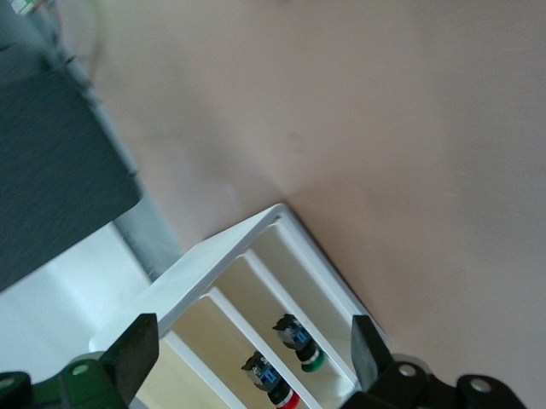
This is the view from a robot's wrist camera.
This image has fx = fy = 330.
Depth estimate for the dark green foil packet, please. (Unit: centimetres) Can't see any dark green foil packet.
Point to a green cap, then give the depth in centimetres. (314, 365), 44.9 centimeters
Pixel (232, 140) — depth (centimetres)? 46.5 centimeters.
